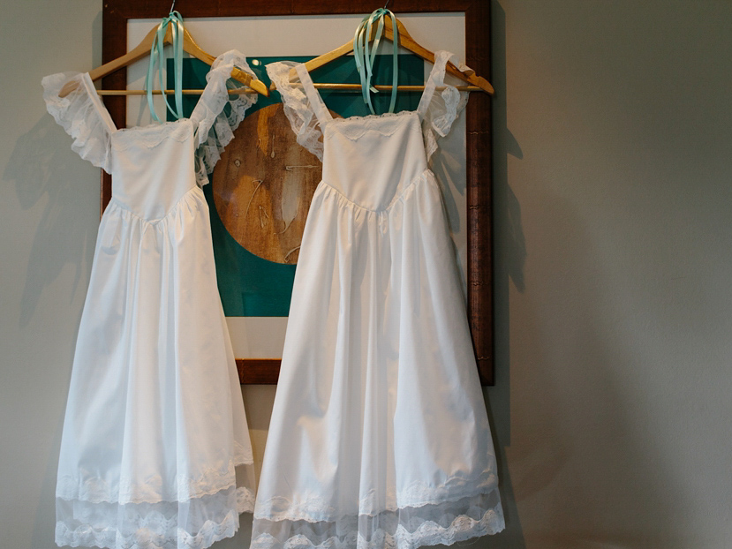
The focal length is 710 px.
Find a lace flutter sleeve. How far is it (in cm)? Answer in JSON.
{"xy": [219, 113], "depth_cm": 140.9}
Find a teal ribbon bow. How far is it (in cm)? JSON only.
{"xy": [162, 63], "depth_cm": 141.6}
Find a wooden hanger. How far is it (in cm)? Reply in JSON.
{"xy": [404, 44], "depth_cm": 139.8}
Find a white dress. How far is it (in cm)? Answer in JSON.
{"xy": [375, 349], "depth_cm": 133.7}
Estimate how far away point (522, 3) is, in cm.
145.9
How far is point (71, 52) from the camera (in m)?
1.493
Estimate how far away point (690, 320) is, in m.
1.436
